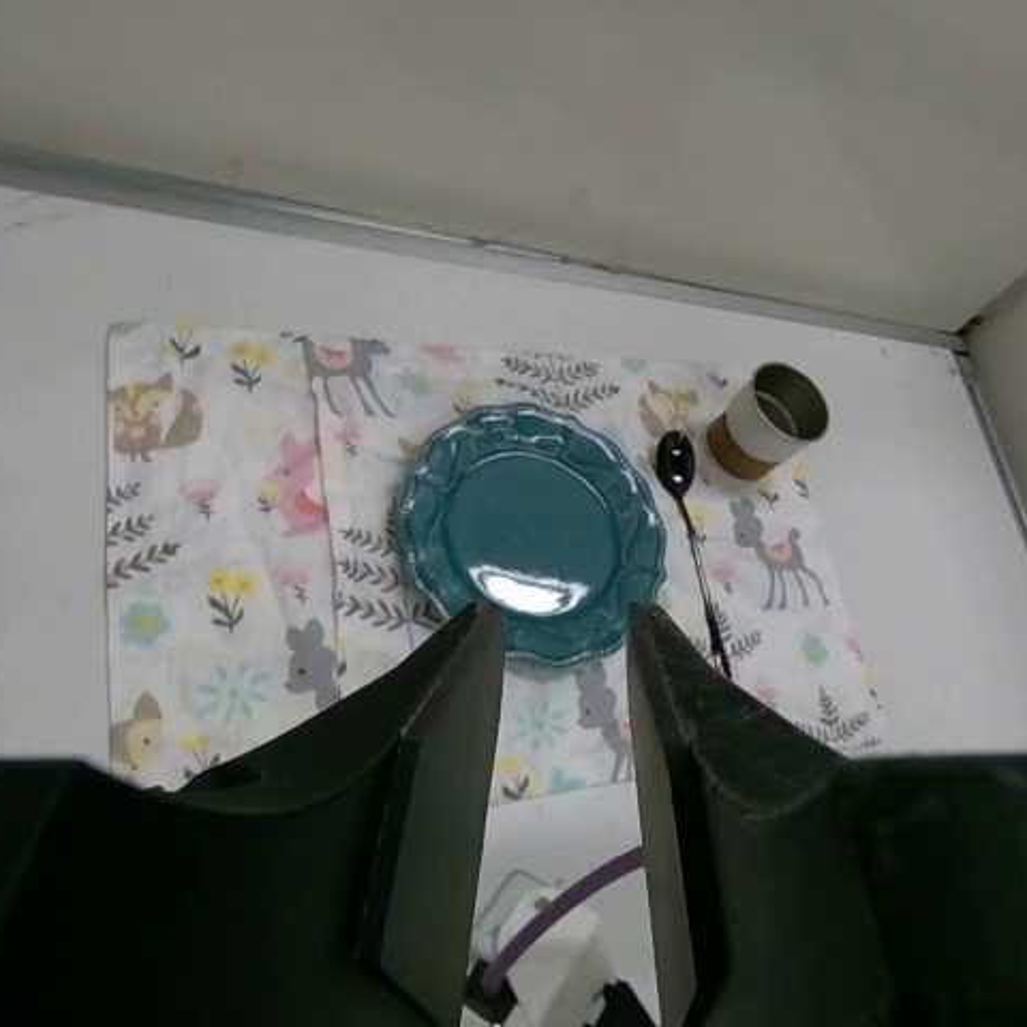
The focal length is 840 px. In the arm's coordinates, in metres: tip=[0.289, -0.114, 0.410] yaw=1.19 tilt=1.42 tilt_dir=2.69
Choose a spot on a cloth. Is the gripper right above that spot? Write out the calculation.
Cloth: at (259, 598)
Where the gripper would land: (293, 872)
Error right in the image ≈ -0.046 m
Error up in the image ≈ 0.157 m
Image right, in the arm's axes = (cos(yaw), sin(yaw)) = (cos(1.19), sin(1.19)) = (0.372, 0.928)
Image up, in the arm's axes = (-sin(yaw), cos(yaw)) = (-0.928, 0.372)
Move = error right × image right + error up × image up = -0.046 × (0.372, 0.928) + 0.157 × (-0.928, 0.372) = (-0.163, 0.016) m
Goal = tip + move = (0.289, -0.114) + (-0.163, 0.016) = (0.126, -0.098) m
Distance to move = √((-0.163)² + 0.016²) = 0.164 m
Lined up (within 0.02 m)? 0.164 ≥ 0.02, so no
